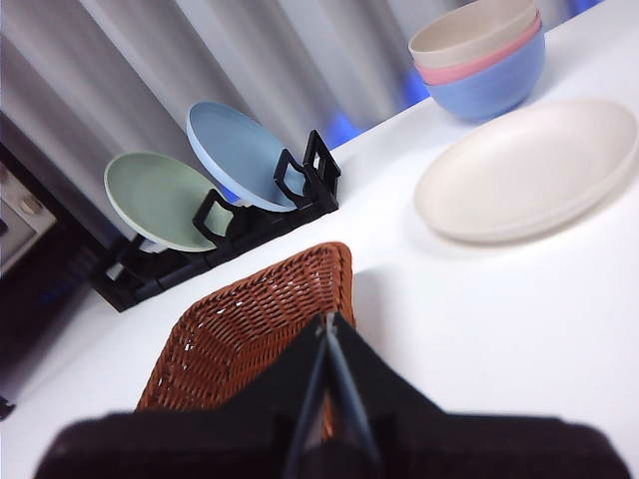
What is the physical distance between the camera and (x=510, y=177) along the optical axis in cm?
45.1

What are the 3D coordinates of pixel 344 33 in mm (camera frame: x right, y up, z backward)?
(28, 326, -718)

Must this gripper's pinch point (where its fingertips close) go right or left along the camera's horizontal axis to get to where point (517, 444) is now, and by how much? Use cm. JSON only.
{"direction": "right", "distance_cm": 2.2}

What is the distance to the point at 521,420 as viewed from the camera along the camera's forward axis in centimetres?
5.7

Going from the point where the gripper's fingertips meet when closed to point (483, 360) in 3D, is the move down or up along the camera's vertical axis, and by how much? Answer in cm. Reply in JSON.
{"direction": "down", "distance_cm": 5.4}

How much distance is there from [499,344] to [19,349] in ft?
2.86

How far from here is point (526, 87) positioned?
54.1 cm

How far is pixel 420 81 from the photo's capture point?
783 millimetres

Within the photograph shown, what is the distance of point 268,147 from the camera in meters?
0.69

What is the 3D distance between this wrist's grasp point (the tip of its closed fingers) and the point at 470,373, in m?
0.22

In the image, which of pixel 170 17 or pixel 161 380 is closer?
pixel 161 380

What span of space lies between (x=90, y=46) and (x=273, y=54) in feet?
1.05

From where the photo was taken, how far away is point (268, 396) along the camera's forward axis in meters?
0.08

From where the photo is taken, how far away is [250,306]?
44.0 cm

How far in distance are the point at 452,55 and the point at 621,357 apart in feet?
1.20

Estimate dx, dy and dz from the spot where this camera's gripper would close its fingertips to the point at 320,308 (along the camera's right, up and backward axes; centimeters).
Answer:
(-0.7, -3.8, -30.3)

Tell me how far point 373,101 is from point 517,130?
1.097 feet

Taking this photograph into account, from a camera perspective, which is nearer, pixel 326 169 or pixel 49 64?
pixel 326 169

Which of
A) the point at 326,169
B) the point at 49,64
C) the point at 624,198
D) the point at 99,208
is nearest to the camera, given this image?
the point at 624,198

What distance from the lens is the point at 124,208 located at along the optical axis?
0.61 m

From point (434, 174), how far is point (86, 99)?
2.112 ft

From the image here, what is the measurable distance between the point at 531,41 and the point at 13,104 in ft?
2.76

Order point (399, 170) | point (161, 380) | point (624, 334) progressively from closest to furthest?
point (624, 334) < point (161, 380) < point (399, 170)

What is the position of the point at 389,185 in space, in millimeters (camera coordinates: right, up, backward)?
(82, 70, -590)

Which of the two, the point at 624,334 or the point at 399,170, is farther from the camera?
the point at 399,170

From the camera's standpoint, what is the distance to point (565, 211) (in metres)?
0.35

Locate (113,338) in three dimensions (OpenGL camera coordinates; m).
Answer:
(-0.312, -0.147, -0.659)
